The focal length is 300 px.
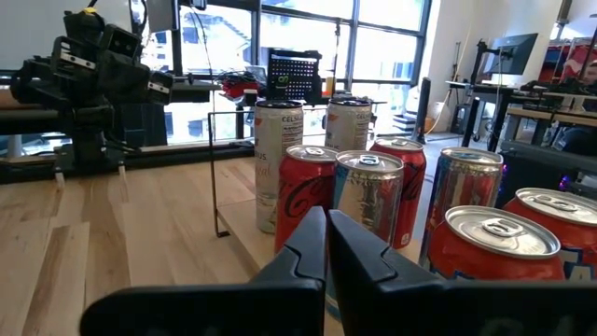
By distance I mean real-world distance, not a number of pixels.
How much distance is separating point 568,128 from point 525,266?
3.264 meters

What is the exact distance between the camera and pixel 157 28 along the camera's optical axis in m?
1.164

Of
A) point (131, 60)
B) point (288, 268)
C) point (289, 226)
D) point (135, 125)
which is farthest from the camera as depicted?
point (135, 125)

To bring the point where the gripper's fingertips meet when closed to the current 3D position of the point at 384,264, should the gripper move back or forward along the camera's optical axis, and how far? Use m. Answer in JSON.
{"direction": "back", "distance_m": 0.044}

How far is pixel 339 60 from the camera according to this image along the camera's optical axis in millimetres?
4505

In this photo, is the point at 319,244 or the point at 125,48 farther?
the point at 125,48

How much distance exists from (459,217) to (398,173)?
0.180ft

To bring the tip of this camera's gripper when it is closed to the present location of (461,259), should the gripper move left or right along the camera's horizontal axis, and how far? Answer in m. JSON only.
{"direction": "right", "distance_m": 0.070}

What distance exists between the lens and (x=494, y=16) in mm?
4629

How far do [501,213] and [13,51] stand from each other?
3670mm

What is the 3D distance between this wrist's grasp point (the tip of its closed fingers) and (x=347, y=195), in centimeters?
11.0

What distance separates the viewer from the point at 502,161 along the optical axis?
0.814 ft

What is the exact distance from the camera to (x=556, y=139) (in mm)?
2630

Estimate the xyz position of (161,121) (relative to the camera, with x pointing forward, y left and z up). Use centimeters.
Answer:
(327.0, 154.1, 51.8)

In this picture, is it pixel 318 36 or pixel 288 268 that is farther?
pixel 318 36

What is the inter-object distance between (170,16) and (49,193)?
808 millimetres

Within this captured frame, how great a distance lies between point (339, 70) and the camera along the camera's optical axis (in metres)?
4.562

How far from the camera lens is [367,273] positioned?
62mm

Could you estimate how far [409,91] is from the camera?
17.174 ft

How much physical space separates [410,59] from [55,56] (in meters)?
5.359

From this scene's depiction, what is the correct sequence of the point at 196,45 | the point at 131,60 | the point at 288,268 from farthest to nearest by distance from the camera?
the point at 196,45, the point at 131,60, the point at 288,268

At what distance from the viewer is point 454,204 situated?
255mm

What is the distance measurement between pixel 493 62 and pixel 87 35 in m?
3.394

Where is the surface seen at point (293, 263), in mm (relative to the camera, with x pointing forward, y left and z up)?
(65, 2, -20)

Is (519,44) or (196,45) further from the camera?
(196,45)

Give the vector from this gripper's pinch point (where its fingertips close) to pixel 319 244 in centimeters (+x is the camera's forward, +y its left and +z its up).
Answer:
(-3.5, 0.7, 0.0)

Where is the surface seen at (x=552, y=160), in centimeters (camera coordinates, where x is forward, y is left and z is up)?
(216.2, -179.9, 6.8)
